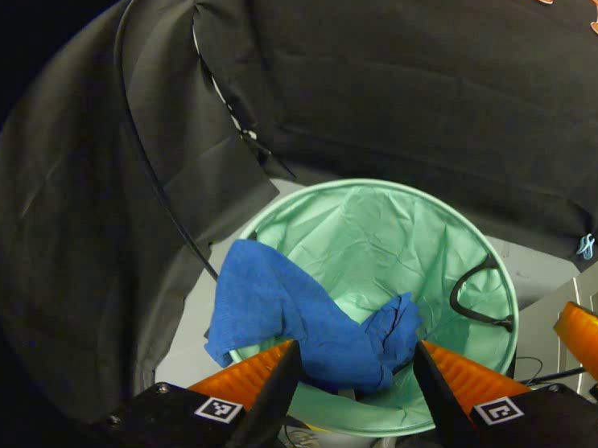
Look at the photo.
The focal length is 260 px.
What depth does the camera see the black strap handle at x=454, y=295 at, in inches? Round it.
12 inches
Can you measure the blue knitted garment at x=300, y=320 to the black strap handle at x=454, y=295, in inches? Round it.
9 inches
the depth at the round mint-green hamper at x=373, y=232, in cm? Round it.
44 centimeters
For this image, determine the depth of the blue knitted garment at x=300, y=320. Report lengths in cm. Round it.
26 centimeters
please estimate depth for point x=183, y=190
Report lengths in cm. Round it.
81 centimeters
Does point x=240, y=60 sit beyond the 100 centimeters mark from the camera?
No
